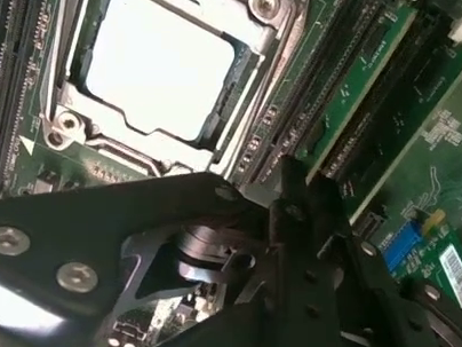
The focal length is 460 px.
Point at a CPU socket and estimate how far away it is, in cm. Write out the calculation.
Location: (175, 42)
Edge pixels: (57, 37), (280, 74)
Span in pixels = sqrt((280 - 57)**2 + (74 - 37)**2) = 226 px
True span ~ 7.7 cm
Depth = focal length * true span / span in pixels = 460 * 7.7 / 226 = 15.7 cm
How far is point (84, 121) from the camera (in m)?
0.167
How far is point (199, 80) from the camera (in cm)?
15.5
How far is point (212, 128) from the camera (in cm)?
16.5
